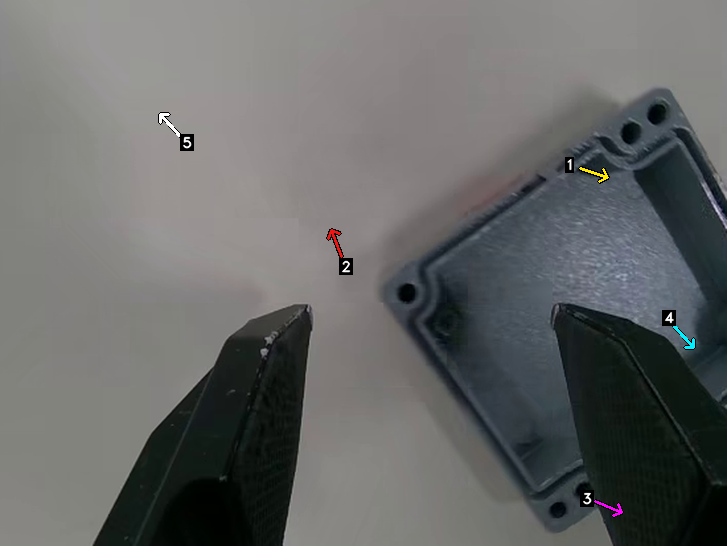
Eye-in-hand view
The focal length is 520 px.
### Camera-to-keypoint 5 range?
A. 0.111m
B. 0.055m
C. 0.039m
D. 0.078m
A.

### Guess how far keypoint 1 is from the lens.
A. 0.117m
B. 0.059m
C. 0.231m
A.

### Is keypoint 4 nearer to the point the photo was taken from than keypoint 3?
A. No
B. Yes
A.

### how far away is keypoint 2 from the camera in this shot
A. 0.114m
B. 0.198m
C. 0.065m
A.

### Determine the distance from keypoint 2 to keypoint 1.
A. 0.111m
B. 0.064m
B.

